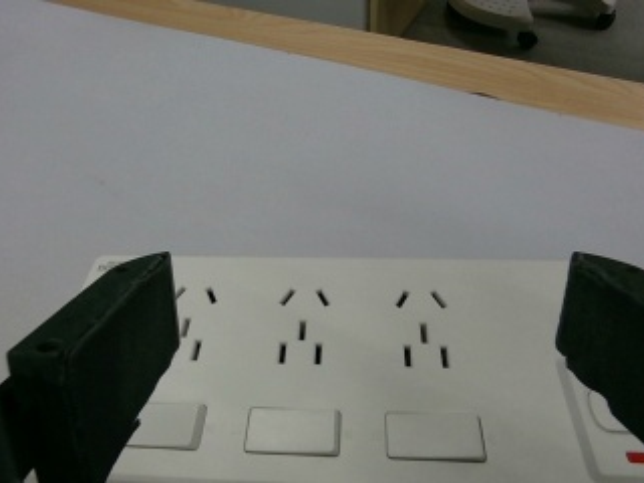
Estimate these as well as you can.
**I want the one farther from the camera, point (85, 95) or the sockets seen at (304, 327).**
point (85, 95)

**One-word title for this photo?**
Sockets

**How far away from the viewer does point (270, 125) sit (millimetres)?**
282 millimetres

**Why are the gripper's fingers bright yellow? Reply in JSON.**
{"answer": "They aren't bright yellow; they are black."}

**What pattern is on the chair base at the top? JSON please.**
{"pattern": "small dots"}

